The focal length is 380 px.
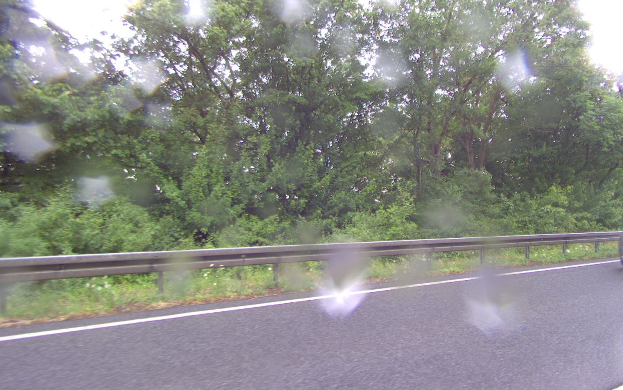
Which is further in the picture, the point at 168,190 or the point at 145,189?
the point at 145,189

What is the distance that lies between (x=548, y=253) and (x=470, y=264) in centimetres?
399

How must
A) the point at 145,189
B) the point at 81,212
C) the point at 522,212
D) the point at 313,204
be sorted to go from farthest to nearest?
1. the point at 522,212
2. the point at 145,189
3. the point at 313,204
4. the point at 81,212

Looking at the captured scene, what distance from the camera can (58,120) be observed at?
8.65 metres

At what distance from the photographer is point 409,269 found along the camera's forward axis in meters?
8.08

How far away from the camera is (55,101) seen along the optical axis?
8342mm

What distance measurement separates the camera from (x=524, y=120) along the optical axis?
18385mm

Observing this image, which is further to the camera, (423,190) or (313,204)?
(423,190)

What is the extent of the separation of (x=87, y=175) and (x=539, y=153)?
65.4ft

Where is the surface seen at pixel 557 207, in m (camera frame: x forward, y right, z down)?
(16.85, 10.90, 0.53)

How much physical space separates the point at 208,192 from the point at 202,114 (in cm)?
211

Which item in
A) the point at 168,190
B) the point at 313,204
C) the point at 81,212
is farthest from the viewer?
the point at 313,204

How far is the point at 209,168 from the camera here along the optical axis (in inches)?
399

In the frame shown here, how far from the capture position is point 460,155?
19.3 meters

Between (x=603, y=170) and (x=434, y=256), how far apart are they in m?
17.1

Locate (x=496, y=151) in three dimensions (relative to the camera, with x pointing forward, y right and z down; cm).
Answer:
(1816, 883, -198)

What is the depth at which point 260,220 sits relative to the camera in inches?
382

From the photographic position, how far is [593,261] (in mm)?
10189

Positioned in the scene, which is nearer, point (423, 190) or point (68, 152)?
point (68, 152)

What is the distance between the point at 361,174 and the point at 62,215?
9.35 m

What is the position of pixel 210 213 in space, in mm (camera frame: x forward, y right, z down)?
(9268, -2494, 430)

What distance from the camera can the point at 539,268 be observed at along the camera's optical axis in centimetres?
890

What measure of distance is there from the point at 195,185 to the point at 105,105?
2.87 m
